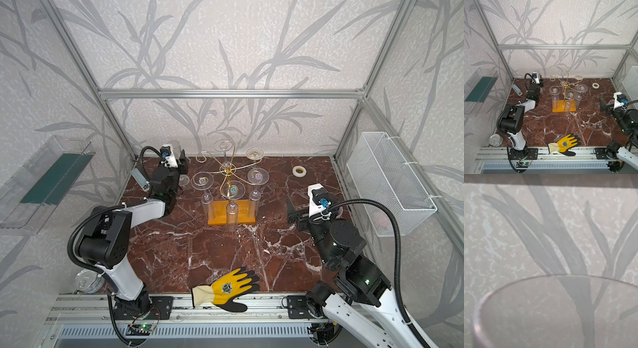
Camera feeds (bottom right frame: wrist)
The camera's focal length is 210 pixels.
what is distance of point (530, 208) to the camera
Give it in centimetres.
33.8
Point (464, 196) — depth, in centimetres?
34.7
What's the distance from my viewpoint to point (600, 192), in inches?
12.5
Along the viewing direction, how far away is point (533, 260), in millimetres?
361
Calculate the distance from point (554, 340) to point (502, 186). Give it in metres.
0.295
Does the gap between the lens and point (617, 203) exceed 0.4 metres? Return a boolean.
False
